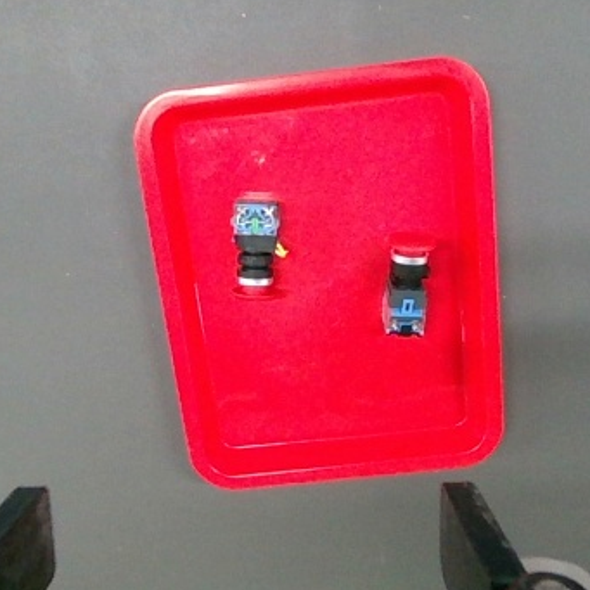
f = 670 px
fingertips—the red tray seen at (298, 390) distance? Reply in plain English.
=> My estimate: 418 mm.
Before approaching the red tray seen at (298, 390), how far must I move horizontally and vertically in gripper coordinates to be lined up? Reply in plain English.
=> Move 16 mm right and 73 mm down.
